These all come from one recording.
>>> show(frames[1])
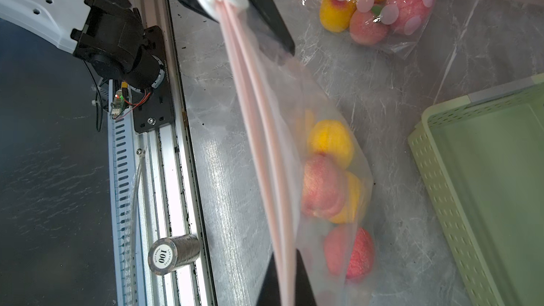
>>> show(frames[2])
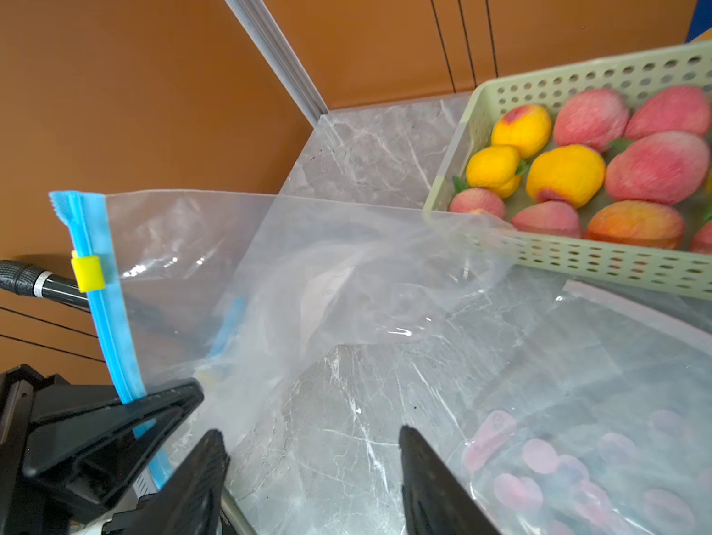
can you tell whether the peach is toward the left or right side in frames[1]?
right

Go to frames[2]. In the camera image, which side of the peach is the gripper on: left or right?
left

